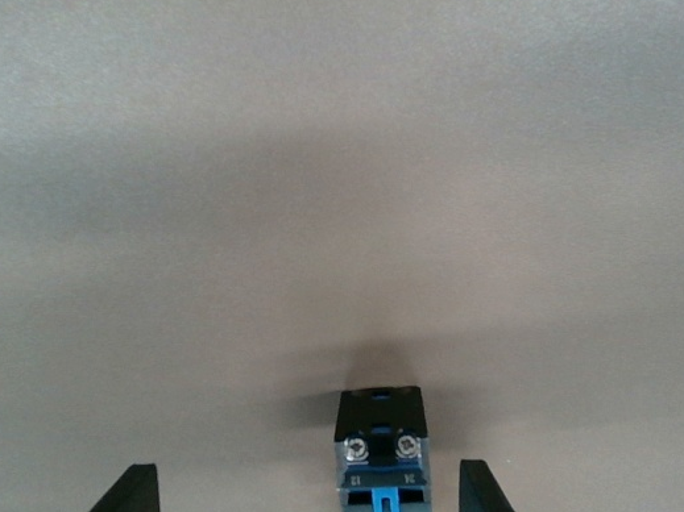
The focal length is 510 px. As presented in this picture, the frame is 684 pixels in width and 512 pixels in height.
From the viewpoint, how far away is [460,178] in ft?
0.514

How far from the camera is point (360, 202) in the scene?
0.161 meters

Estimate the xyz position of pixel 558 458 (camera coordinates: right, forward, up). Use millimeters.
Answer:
(82, 189, -77)

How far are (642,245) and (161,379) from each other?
17.1cm

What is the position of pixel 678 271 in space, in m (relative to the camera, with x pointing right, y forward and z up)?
(0.109, 0.163, -0.005)

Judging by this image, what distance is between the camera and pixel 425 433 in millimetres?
158

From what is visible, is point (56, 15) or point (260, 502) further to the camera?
point (260, 502)

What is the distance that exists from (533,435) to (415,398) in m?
0.050

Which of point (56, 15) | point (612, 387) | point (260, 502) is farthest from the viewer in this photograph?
point (260, 502)

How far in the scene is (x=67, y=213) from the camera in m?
0.166

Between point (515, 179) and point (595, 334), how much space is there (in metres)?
0.062

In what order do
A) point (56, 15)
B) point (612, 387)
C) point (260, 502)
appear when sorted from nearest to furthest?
point (56, 15), point (612, 387), point (260, 502)

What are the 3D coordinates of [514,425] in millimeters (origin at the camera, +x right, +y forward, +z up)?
(64, 186, -63)

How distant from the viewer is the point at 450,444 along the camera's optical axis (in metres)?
0.190

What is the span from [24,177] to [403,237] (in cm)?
12.2

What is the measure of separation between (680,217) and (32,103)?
0.661ft

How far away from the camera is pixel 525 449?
0.189m

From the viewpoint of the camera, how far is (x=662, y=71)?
0.474 feet

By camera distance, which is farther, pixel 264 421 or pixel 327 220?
pixel 264 421

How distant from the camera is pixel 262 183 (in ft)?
0.526

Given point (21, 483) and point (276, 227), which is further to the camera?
point (21, 483)

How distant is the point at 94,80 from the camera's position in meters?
0.153

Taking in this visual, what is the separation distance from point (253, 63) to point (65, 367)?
0.421ft
